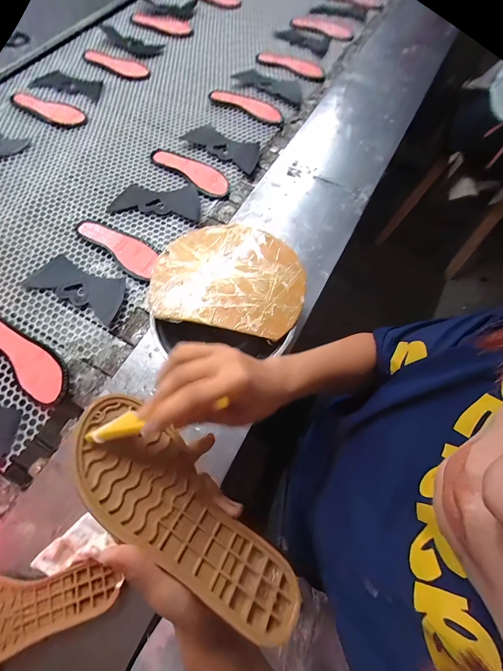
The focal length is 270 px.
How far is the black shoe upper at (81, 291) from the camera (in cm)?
53.6
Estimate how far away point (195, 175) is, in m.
0.653
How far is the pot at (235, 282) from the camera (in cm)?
45.9
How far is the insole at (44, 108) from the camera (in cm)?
73.7
